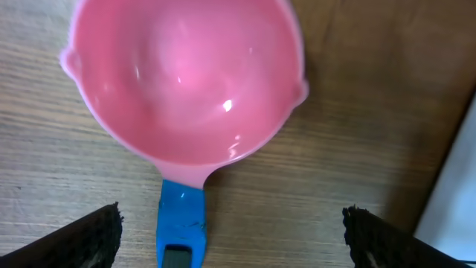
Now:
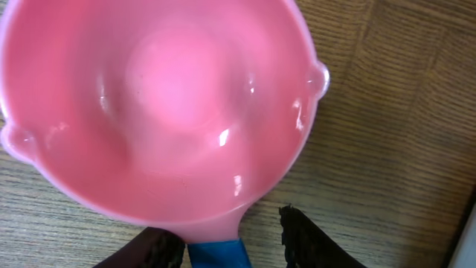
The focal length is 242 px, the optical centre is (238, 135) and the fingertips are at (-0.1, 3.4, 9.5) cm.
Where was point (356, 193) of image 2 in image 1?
[341, 143]
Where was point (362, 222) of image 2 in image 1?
[348, 167]
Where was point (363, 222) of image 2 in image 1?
[349, 167]
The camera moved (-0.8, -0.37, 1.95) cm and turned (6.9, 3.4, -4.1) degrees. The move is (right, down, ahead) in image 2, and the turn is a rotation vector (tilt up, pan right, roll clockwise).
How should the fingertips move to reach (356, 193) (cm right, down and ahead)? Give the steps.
In image 1: (341, 143)
Lens distortion: small
Corrected for the turn = (341, 143) rotated by (-6.9, -3.4, 4.1) degrees = (324, 179)
Parallax in x = 324 − 356 = -32 px
Pixels from centre = 324 − 238 = 86 px
Depth = (focal length × move right − pixels from centre × move ahead) / parallax = (242 × (-0.8) − 86 × 1.95) / (-32) = (-193.6 − 167.7) / (-32) = -361.3 / (-32) = 11.3 cm
Right of the camera = (x − centre x) × depth / focal length = (356 − 238) × 11.3 / 242 = 5.5 cm
Down from the camera = (y − centre y) × depth / focal length = (193 − 135) × 11.3 / 242 = 2.7 cm
Offset = (right, down, depth) − fingertips = (5.5, 2.7, 11.3) − (-0.1, 3.4, 9.5) = (5.6, -0.7, 1.8) cm
Is that point where the fingertips would close? no
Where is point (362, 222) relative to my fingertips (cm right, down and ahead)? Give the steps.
In image 1: (348, 167)
Lens distortion: small
Corrected for the turn = (348, 167) rotated by (-6.9, -3.4, 4.1) degrees = (330, 203)
Parallax in x = 330 − 362 = -32 px
Pixels from centre = 330 − 238 = 92 px
Depth = (focal length × move right − pixels from centre × move ahead) / parallax = (242 × (-0.8) − 92 × 1.95) / (-32) = (-193.6 − 179.4) / (-32) = -373 / (-32) = 11.7 cm
Right of the camera = (x − centre x) × depth / focal length = (362 − 238) × 11.7 / 242 = 6.0 cm
Down from the camera = (y − centre y) × depth / focal length = (222 − 135) × 11.7 / 242 = 4.2 cm
Offset = (right, down, depth) − fingertips = (6.0, 4.2, 11.7) − (-0.1, 3.4, 9.5) = (6.1, 0.8, 2.2) cm
Is that point where the fingertips would close? no
